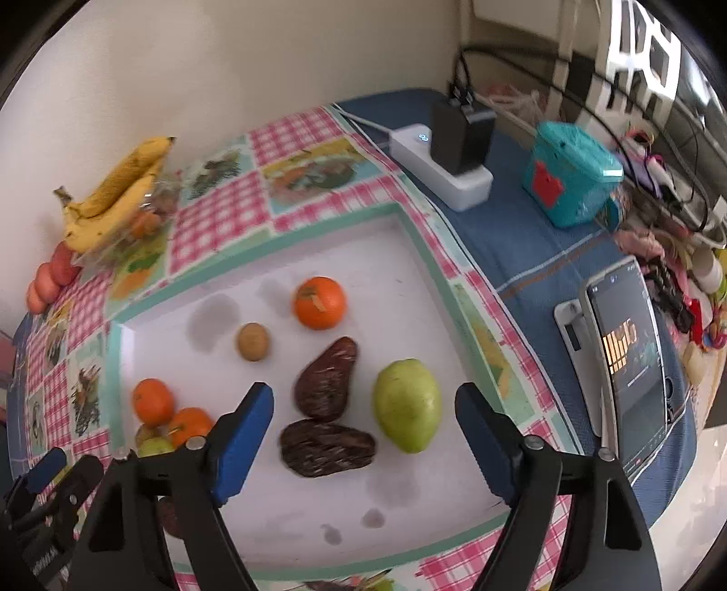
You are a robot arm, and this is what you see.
1. With one ping from a sonar on the camera, would it pick up the echo off the green pear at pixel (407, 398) before the one off the white power strip?
Yes.
2. Of the green pear and the white power strip, is the green pear the one that isn't nearer the camera?
No.
3. With y pointing up, when moving the mouse from the green pear to the white power strip, is the vertical offset positive or negative?
Positive.
